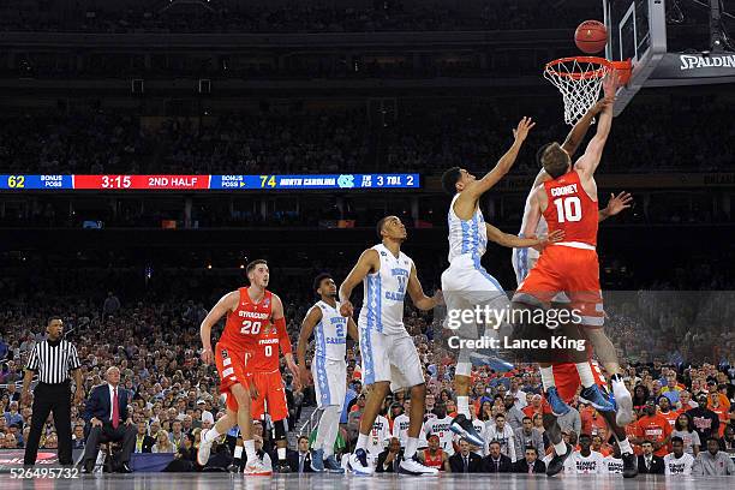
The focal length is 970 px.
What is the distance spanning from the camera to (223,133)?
3438 cm

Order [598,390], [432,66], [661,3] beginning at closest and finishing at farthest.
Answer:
[598,390] → [661,3] → [432,66]

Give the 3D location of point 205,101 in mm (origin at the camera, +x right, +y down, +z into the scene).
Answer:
(-6220, -5526, 37438)

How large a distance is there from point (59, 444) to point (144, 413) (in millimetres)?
3646

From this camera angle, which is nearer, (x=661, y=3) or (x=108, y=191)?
(x=661, y=3)

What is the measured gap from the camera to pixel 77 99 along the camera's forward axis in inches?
1469

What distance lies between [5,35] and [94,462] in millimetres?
27759

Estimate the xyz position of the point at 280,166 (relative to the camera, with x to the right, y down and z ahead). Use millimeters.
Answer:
(-2849, -2574, 31812)

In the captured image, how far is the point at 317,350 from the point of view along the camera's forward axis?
10867mm

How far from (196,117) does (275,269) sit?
324 inches

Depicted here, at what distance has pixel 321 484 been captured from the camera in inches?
298

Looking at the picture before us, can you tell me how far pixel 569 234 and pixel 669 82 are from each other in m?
4.50

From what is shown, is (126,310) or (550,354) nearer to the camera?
(550,354)

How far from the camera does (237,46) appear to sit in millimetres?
35969

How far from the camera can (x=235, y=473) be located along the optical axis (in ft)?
33.8

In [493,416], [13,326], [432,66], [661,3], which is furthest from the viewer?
[432,66]

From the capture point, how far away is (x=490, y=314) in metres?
8.88

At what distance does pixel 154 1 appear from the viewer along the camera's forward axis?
39219 millimetres

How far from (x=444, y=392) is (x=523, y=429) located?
1.62 metres

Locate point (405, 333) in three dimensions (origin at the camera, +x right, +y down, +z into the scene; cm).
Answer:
(36, 84, 924)

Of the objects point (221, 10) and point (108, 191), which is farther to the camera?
point (221, 10)

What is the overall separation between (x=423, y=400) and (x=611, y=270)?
2384cm

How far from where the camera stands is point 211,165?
3212 centimetres
